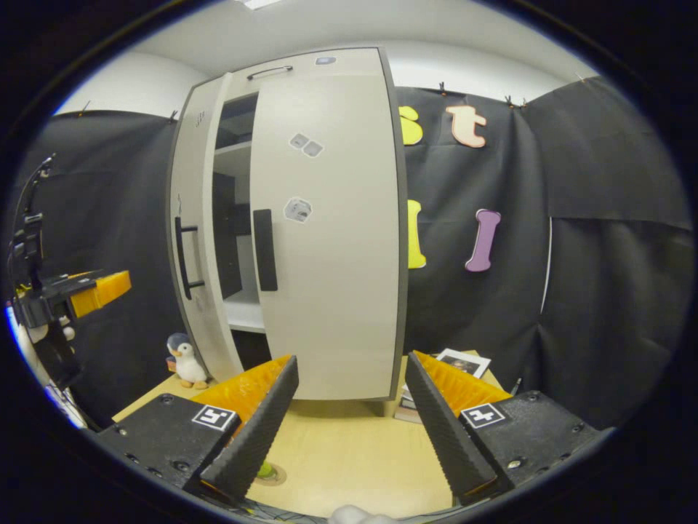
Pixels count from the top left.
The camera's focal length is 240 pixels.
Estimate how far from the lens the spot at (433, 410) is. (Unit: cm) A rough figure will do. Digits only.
8
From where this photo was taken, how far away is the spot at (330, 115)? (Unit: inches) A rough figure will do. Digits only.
12
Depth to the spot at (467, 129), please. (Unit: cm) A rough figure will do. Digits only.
77
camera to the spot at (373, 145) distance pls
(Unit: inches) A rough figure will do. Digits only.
13
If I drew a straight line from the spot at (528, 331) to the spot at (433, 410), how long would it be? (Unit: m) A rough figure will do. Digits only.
1.13
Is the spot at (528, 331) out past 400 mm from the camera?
yes
